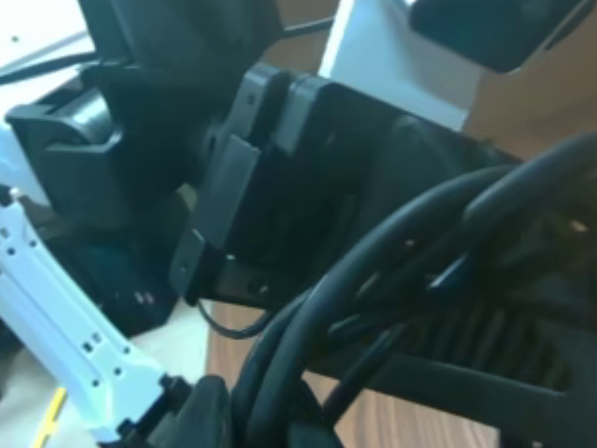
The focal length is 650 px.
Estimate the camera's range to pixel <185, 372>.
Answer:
208.8 cm
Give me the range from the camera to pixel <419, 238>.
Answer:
10.8 cm
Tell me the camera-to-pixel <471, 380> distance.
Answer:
13.8 cm
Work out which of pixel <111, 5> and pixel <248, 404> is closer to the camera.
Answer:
Pixel <248, 404>
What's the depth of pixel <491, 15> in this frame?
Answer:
16.3 cm
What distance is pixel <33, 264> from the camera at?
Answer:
47.6 cm
